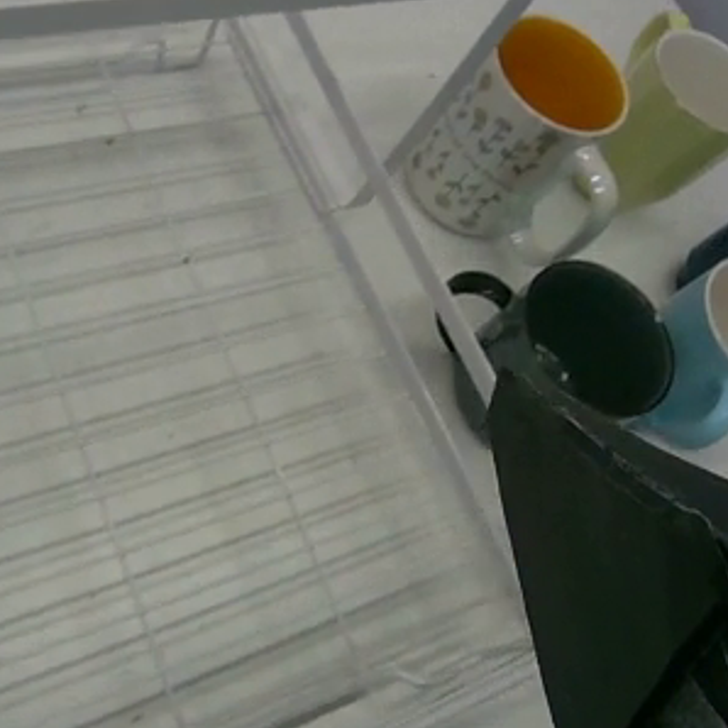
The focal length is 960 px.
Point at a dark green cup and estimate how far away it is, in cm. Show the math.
Position in the image: (582, 345)
Edge pixels: (457, 276), (674, 371)
Size in the image = sqrt((674 - 457)^2 + (371 - 276)^2) = 237 px
Actual size ≈ 12.6 cm
Depth = focal length * actual size / size in the image = 960 * 12.6 / 237 = 51.0 cm
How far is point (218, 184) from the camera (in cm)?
57.6
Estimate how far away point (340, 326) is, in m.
0.554
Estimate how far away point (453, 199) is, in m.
0.588
